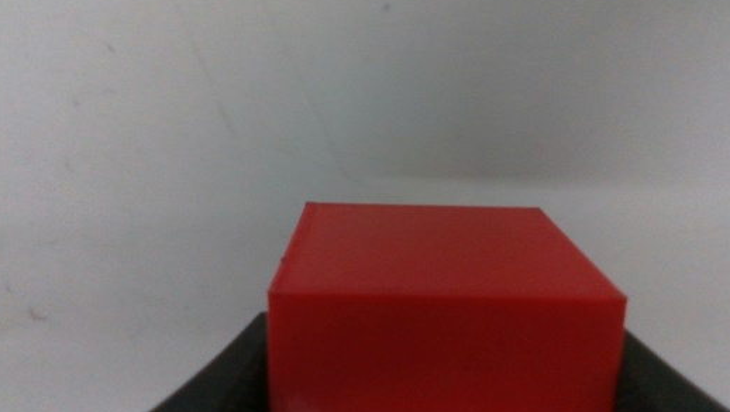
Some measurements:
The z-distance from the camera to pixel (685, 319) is 18.9 centimetres.
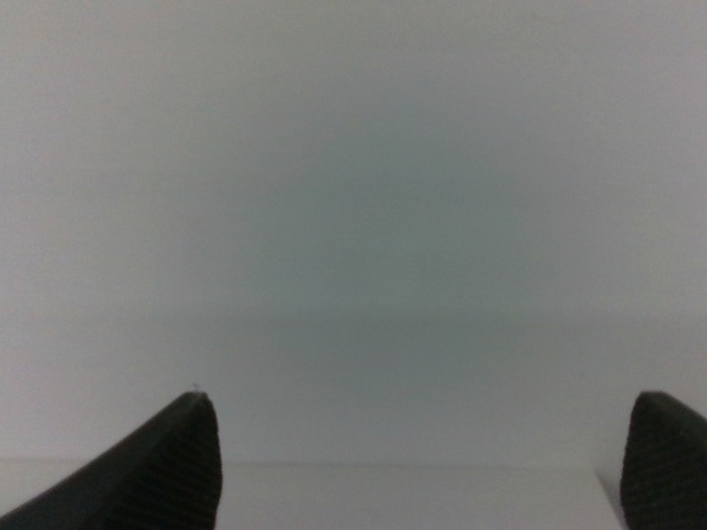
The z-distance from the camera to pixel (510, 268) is 61.3 centimetres.
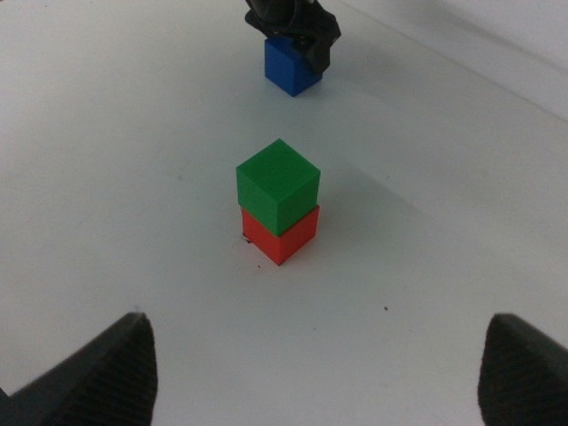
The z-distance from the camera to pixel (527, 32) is 57.9 centimetres.
